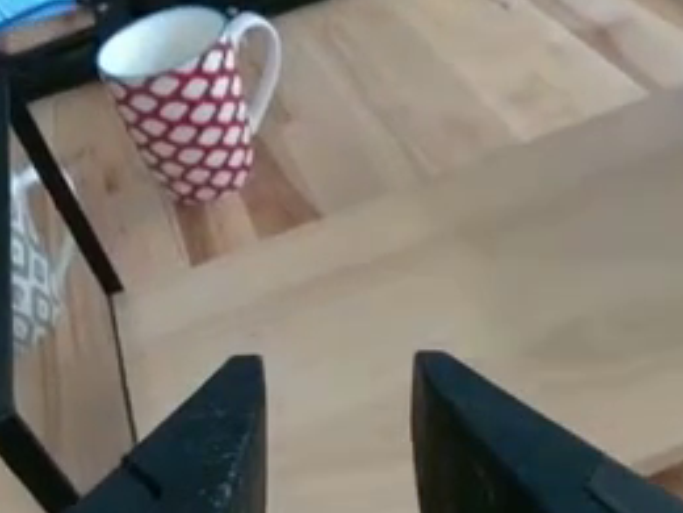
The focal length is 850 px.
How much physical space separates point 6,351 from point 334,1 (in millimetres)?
588

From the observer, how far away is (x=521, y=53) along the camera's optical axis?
0.626 m

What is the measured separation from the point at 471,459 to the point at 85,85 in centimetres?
70.5

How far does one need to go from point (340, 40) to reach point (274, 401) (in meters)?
0.402

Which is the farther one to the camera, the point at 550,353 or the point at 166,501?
the point at 550,353

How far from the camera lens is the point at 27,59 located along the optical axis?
0.737m

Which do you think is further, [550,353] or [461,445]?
[550,353]

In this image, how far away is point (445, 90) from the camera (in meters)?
0.610

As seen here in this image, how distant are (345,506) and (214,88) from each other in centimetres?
28.3

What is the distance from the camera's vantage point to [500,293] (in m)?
0.393

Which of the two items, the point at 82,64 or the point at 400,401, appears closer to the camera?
the point at 400,401

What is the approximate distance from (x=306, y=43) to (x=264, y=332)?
1.201ft

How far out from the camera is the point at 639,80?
0.572m

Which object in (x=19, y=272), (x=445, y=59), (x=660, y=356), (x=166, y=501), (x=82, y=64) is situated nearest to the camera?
(x=166, y=501)

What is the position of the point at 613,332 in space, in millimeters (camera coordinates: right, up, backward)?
(111, -31, -365)

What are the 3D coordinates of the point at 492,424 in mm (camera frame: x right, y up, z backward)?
(14, -16, -85)

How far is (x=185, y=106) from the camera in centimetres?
51.0

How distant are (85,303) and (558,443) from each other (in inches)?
18.29

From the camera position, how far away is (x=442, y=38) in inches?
26.16

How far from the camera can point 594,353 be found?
359 mm

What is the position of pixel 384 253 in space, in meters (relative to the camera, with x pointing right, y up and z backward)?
(0.020, 0.002, -0.428)

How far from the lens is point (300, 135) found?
1.977 feet

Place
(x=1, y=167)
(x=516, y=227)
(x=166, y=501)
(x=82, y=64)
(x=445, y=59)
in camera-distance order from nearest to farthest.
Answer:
(x=166, y=501) < (x=1, y=167) < (x=516, y=227) < (x=445, y=59) < (x=82, y=64)
